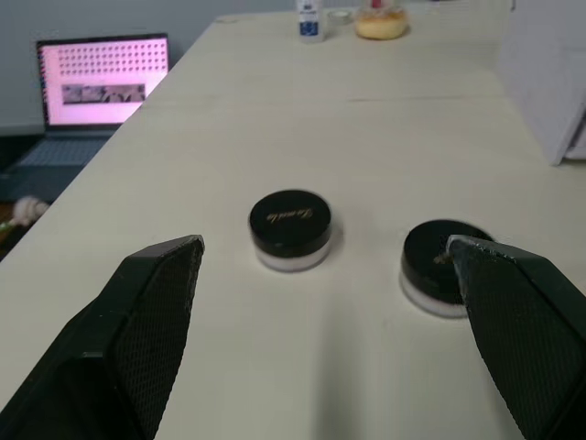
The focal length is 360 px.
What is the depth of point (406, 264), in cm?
19.3
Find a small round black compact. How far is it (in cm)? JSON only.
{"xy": [289, 222], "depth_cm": 22.2}
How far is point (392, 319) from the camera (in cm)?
19.2
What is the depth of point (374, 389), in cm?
16.6
